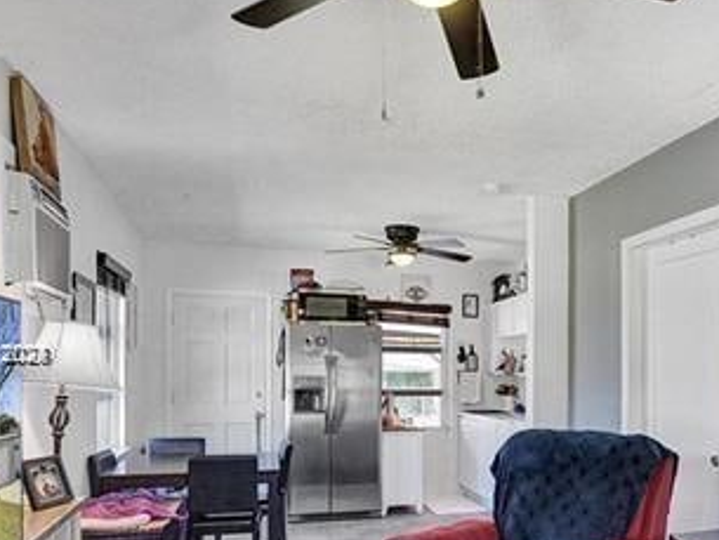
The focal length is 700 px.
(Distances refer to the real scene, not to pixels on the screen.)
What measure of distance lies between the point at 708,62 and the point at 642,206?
1276mm

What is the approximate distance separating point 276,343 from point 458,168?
326 cm

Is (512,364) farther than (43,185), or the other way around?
(512,364)

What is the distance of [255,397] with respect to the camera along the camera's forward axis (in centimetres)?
669

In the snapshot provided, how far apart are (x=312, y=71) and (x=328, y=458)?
3.89 metres

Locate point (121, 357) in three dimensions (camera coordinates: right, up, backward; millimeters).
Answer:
(-1667, -660, -5328)

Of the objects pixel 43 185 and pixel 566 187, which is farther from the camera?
pixel 566 187

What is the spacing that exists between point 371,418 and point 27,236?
372 centimetres

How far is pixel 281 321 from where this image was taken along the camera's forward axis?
22.2ft

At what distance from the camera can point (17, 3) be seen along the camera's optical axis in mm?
2546

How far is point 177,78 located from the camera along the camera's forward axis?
3.05 meters

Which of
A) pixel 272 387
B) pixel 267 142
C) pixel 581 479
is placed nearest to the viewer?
pixel 581 479

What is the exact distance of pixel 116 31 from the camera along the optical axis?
8.82 ft

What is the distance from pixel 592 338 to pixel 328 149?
194 centimetres

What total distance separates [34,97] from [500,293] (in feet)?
15.2

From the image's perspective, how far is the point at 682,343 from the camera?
3.39 m

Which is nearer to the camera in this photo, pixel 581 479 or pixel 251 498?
pixel 581 479

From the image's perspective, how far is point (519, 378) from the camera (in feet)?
22.2

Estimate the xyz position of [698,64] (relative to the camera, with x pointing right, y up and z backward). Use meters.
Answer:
(1.30, 0.78, -2.59)

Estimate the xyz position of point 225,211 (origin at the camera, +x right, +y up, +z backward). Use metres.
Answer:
(-0.93, 0.40, -5.40)

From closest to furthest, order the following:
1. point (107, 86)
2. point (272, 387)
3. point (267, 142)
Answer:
point (107, 86) < point (267, 142) < point (272, 387)

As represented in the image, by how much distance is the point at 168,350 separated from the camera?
6.57 meters

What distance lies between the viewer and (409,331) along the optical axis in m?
6.78
